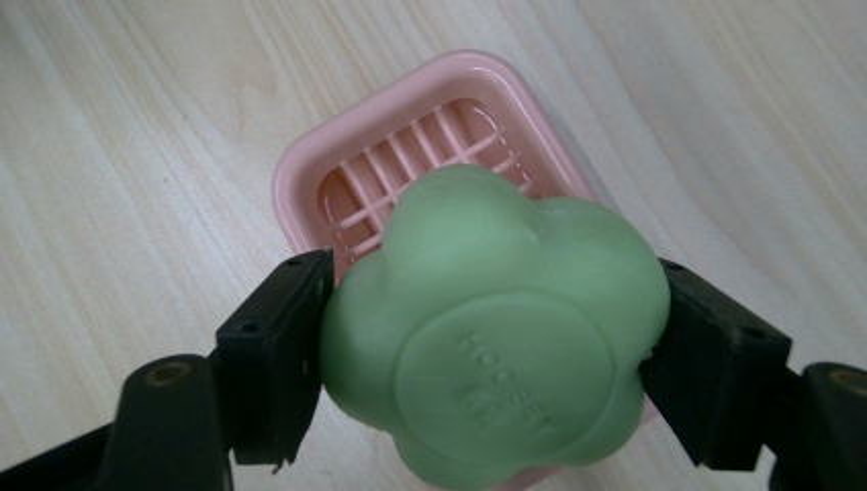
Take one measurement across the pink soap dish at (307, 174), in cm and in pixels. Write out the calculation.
True size ≈ 8.5 cm
Edges: (274, 202), (544, 119)
Size in the image = √((544 − 274)² + (202 − 119)²) = 282 px
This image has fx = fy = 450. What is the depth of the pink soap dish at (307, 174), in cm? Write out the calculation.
Depth = focal length × true size ÷ size in the image = 450 × 8.5 ÷ 282 = 13.6 cm
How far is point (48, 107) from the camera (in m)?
0.178
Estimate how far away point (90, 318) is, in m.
0.171
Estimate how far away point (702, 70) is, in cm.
16.0
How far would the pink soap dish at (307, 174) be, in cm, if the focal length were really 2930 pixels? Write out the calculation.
Depth = focal length × true size ÷ size in the image = 2930 × 8.5 ÷ 282 = 88.3 cm
